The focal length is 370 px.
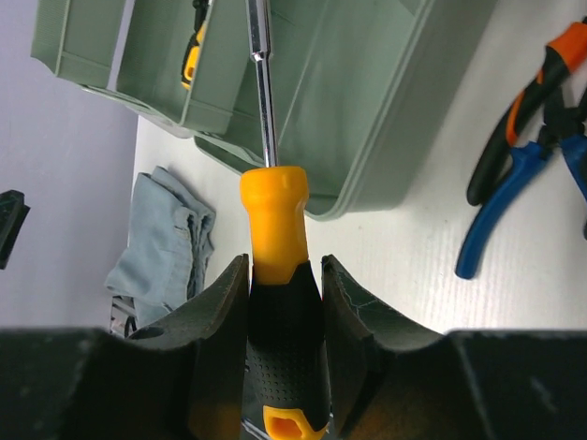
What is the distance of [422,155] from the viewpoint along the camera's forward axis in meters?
0.314

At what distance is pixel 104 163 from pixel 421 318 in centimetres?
71.4

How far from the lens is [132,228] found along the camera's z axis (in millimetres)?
665

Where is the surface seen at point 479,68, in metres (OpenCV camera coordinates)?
(0.150, -0.121, 0.292)

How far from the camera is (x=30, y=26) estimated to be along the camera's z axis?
0.667 meters

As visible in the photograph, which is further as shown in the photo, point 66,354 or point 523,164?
point 523,164

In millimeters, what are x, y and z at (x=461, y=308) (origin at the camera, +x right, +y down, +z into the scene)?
(134, 71, 292)

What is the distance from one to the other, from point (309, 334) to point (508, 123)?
224 millimetres

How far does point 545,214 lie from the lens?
0.256 m

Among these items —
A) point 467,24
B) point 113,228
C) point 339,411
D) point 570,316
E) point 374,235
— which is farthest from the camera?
point 113,228

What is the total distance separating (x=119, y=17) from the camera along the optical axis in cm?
33.7

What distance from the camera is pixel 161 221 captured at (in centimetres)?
59.7

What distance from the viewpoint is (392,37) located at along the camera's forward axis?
0.346m

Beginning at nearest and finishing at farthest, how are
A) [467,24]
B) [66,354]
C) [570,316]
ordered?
[66,354], [570,316], [467,24]

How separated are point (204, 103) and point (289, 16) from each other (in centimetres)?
16.8

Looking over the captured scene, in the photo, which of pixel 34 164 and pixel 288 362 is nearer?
pixel 288 362

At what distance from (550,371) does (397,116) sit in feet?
0.770

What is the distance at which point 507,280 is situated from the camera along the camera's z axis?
270mm

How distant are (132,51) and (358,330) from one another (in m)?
0.421

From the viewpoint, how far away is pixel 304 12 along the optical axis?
0.394 meters

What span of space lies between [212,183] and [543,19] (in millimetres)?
422

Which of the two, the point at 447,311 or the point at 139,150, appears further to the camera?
the point at 139,150

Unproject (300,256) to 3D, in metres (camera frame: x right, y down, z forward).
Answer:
(0.002, 0.013, 0.131)
